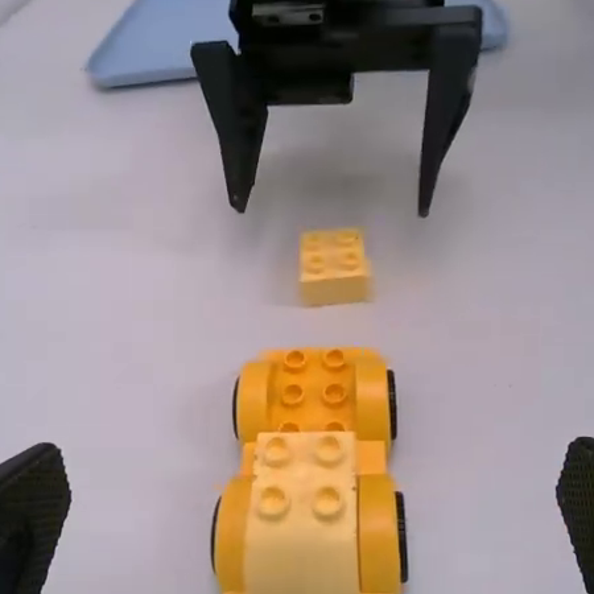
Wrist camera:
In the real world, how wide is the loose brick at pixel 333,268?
To fit around the loose brick at pixel 333,268, the fingers should spread 3.4 centimetres.
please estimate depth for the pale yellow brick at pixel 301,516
Measured from the camera, the pale yellow brick at pixel 301,516 is 14.9 centimetres away.
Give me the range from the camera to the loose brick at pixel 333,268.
The loose brick at pixel 333,268 lies at roughly 24.8 centimetres from the camera.
